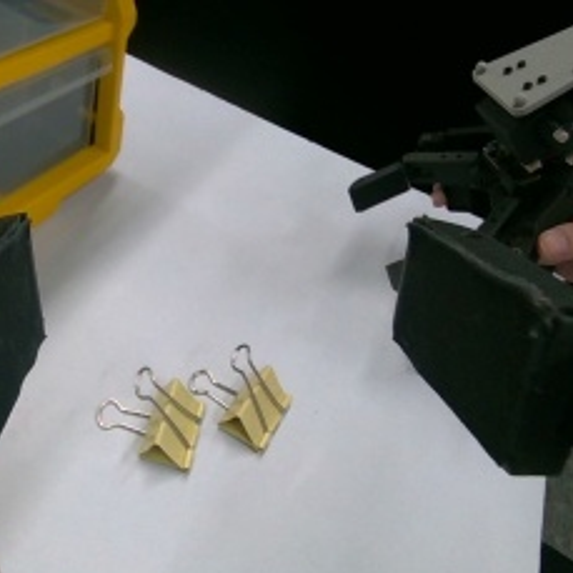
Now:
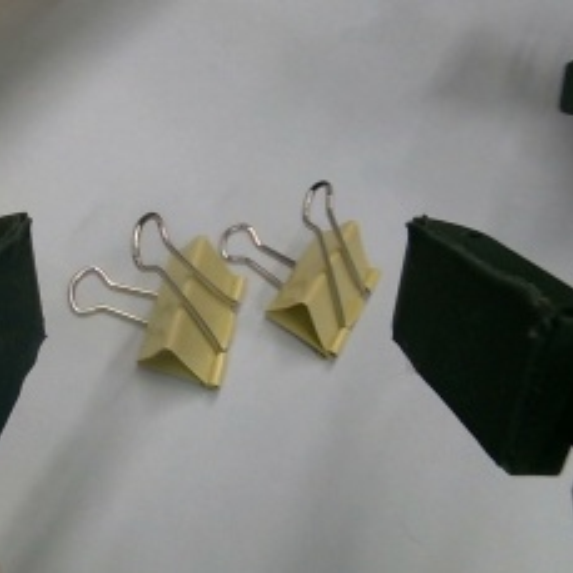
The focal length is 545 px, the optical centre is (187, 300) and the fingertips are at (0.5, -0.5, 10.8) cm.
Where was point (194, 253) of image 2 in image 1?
[172, 388]
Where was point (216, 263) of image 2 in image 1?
[185, 395]
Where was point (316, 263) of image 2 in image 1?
[245, 393]
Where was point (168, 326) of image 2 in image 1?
[157, 432]
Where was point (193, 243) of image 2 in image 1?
[171, 383]
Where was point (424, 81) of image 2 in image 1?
[324, 269]
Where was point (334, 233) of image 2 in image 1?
[254, 374]
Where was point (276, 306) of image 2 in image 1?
[223, 419]
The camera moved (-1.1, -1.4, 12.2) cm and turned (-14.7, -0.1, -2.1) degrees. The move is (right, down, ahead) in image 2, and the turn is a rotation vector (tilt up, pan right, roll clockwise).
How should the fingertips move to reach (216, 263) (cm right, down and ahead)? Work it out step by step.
Same point in image 1: (185, 395)
Lens distortion: small
With the camera's turn undone = (185, 395) rotated by (14.7, 0.1, 2.1) degrees = (185, 254)
Disparity in x = 185 - 216 = -31 px
Pixels from centre = 185 - 187 = -2 px
Depth = (focal length * move right - pixels from centre * move ahead) / disparity = (545 * (-1.1) - (-2) * 12.2) / (-31) = (-599.5 - (-24.4)) / (-31) = -575.1 / (-31) = 18.6 cm
Right of the camera = (x - centre x) * depth / focal length = (216 - 187) * 18.6 / 545 = 1.0 cm
Down from the camera = (y - centre y) * depth / focal length = (263 - 300) * 18.6 / 545 = -1.3 cm
From the fingertips = (right, down, depth) - fingertips = (1.0, -1.3, 18.6) - (0.5, -0.5, 10.8) = (0.5, -0.8, 7.8) cm
Would closing now pinch that exact spot? no
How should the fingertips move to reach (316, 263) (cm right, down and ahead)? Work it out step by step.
Same point in image 1: (245, 393)
Lens distortion: small
With the camera's turn undone = (245, 393) rotated by (14.7, 0.1, 2.1) degrees = (244, 254)
Disparity in x = 244 - 316 = -72 px
Pixels from centre = 244 - 187 = 57 px
Depth = (focal length * move right - pixels from centre * move ahead) / disparity = (545 * (-1.1) - 57 * 12.2) / (-72) = (-599.5 - 695.4) / (-72) = -1294.9 / (-72) = 18.0 cm
Right of the camera = (x - centre x) * depth / focal length = (316 - 187) * 18.0 / 545 = 4.3 cm
Down from the camera = (y - centre y) * depth / focal length = (263 - 300) * 18.0 / 545 = -1.2 cm
From the fingertips = (right, down, depth) - fingertips = (4.3, -1.2, 18.0) - (0.5, -0.5, 10.8) = (3.8, -0.7, 7.2) cm
Would closing now pinch that exact spot? no
